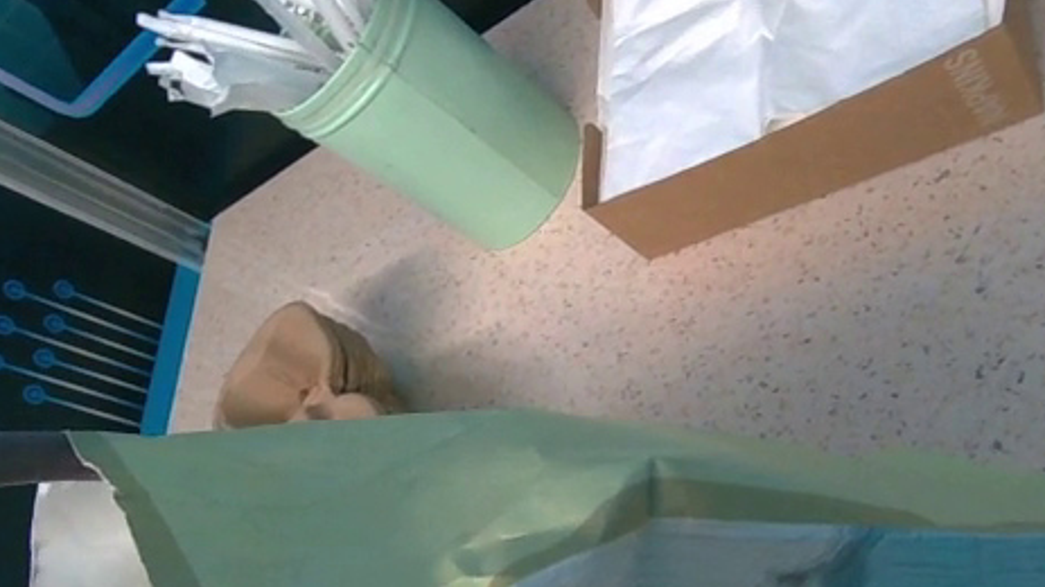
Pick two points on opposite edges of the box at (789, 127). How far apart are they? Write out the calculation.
Real size ≈ 20.7 cm
Edges: (586, 209), (1029, 33)
Size in pixels = sqrt((1029 - 586)^2 + (209 - 33)^2) = 477 px
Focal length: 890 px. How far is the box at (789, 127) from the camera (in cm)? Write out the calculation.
Distance = focal length * real size / size in pixels = 890 * 20.7 / 477 = 38.6 cm
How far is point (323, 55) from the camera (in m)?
0.490
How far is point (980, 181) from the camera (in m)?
0.376
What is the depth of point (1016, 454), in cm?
33.1
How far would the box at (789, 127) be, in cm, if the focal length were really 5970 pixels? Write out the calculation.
Distance = focal length * real size / size in pixels = 5970 * 20.7 / 477 = 259.1 cm
